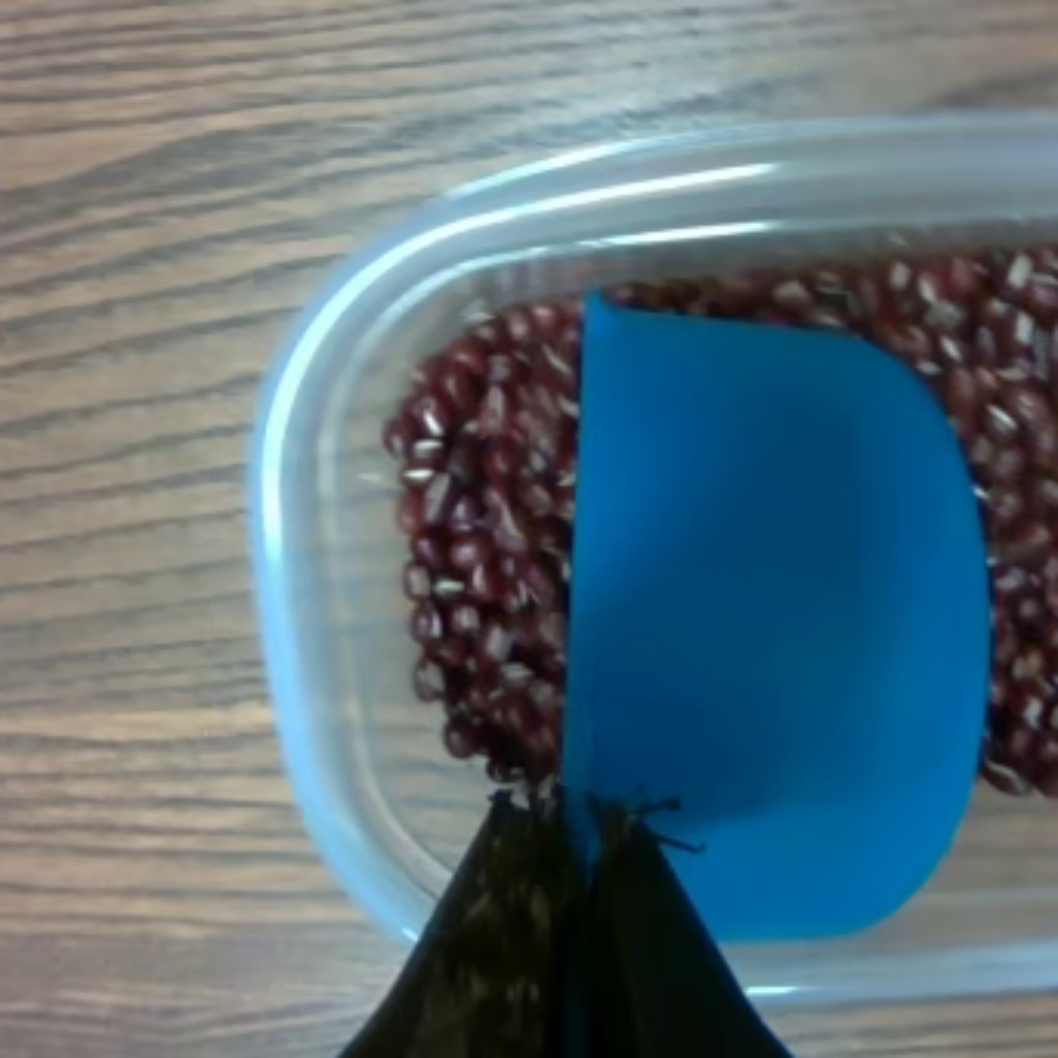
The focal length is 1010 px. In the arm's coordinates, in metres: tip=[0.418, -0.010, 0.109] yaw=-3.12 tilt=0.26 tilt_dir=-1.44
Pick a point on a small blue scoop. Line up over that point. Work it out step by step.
Small blue scoop: at (781, 607)
Where the gripper would land: (611, 566)
Gap right in the image ≈ 0.020 m
Gap up in the image ≈ 0.020 m (as if seen from straight overhead; perspective puts the point's pixel below the landing spot)
Image right, in the arm's axes = (cos(yaw), sin(yaw)) = (cos(-3.12), sin(-3.12)) = (-1.000, -0.022)
Image up, in the arm's axes = (-sin(yaw), cos(yaw)) = (0.022, -1.000)
Move = gap right · image right + gap up · image up = 0.020 · (-1.000, -0.022) + 0.020 · (0.022, -1.000) = (-0.020, -0.020) m
Target = tip + move = (0.418, -0.010) + (-0.020, -0.020) = (0.398, -0.030) m
Distance to move = √((-0.020)² + (-0.020)²) = 0.028 m
Lined up before moving (within 0.02 m)? 0.028 ≥ 0.02, so no
